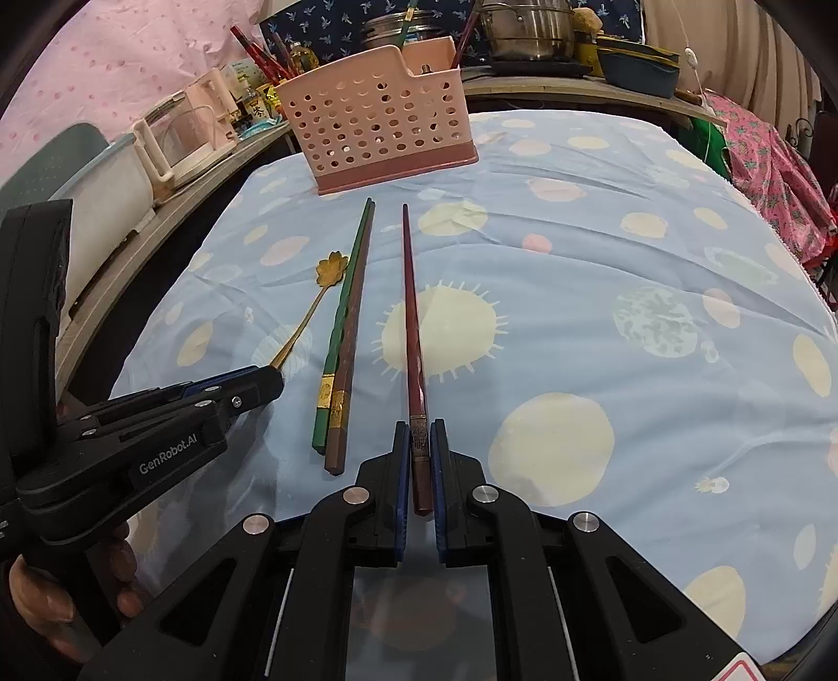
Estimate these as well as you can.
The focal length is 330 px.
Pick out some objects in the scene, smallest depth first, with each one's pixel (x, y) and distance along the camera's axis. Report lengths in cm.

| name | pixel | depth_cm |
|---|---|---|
| brown chopstick | [420, 460] | 12.0 |
| brown chopstick | [335, 448] | 13.6 |
| green chopstick | [321, 425] | 14.4 |
| pink plastic basket | [378, 114] | 25.4 |

